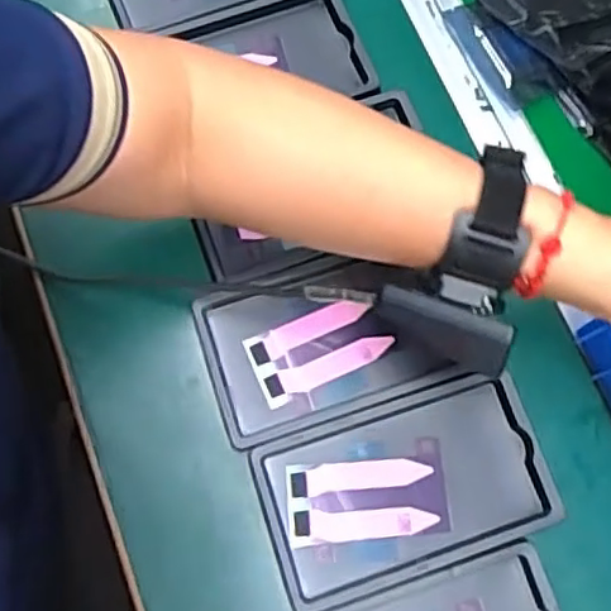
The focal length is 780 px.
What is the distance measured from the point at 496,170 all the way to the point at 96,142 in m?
0.182

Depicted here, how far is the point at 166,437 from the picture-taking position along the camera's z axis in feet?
1.496

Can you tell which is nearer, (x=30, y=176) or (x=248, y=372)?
(x=30, y=176)

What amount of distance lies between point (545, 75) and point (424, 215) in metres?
0.233

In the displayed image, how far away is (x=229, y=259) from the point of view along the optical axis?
0.467m

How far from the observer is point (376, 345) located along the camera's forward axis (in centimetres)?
47.3

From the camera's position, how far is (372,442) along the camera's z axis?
1.503ft

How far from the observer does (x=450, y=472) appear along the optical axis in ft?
1.511

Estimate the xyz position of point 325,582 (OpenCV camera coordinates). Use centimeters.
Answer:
(1.1, 15.0, 43.6)

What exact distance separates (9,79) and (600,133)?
0.399 meters

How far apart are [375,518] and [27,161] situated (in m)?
0.277

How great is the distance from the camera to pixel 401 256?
373 mm

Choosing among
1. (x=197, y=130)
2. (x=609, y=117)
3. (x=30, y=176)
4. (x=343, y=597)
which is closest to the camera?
(x=30, y=176)

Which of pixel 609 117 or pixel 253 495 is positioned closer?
pixel 253 495

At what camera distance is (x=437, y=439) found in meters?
0.463

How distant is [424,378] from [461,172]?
14.8 cm

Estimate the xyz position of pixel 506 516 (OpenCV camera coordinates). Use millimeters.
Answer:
(115, 119, 453)

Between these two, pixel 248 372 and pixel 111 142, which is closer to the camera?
pixel 111 142

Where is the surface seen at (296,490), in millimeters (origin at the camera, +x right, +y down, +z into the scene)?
(-5, 103, 448)

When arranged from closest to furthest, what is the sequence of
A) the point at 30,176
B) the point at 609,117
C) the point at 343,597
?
the point at 30,176
the point at 343,597
the point at 609,117

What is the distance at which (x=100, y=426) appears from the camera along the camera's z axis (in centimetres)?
45.4

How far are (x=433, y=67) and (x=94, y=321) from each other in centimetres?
29.1

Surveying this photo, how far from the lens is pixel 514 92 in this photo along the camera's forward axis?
20.73 inches
